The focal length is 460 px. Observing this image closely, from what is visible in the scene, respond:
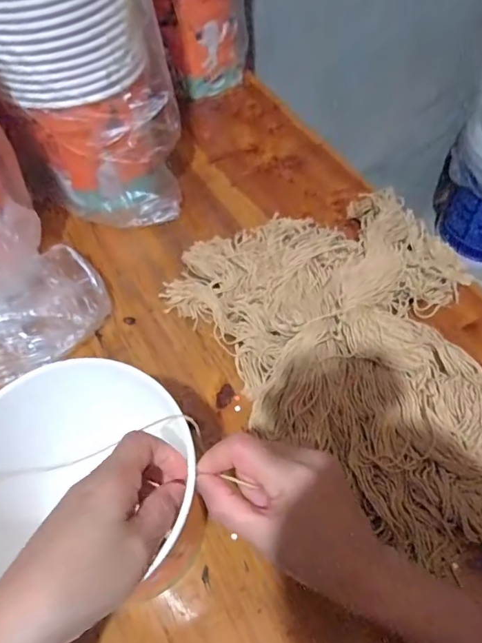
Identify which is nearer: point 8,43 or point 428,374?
point 428,374

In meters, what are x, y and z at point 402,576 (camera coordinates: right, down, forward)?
(0.125, 0.197, 0.316)

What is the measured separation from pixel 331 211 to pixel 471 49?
2.734 ft

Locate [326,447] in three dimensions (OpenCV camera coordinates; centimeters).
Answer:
(7.5, 11.1, 38.1)

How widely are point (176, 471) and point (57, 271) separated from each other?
12.19 inches

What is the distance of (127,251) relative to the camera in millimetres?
590

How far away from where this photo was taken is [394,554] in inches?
12.81

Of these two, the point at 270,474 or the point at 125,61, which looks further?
the point at 125,61

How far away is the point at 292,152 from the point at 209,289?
10.47 inches

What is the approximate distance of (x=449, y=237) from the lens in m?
1.451

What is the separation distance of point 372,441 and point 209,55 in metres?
0.613

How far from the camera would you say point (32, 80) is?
0.516 m

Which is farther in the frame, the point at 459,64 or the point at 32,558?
the point at 459,64

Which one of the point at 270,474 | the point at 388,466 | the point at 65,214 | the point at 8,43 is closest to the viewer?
the point at 270,474

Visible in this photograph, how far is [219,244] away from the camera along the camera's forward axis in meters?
0.555

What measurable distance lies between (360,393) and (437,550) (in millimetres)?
143

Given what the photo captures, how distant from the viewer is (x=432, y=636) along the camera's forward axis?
0.290m

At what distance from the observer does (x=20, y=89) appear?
1.713ft

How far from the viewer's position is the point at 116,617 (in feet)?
1.089

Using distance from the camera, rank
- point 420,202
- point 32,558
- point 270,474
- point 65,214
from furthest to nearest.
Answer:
point 420,202, point 65,214, point 270,474, point 32,558

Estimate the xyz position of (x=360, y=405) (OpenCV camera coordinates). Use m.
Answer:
(0.104, 0.076, 0.389)

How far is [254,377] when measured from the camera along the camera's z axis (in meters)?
0.452

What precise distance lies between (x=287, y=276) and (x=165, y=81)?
25.4 centimetres
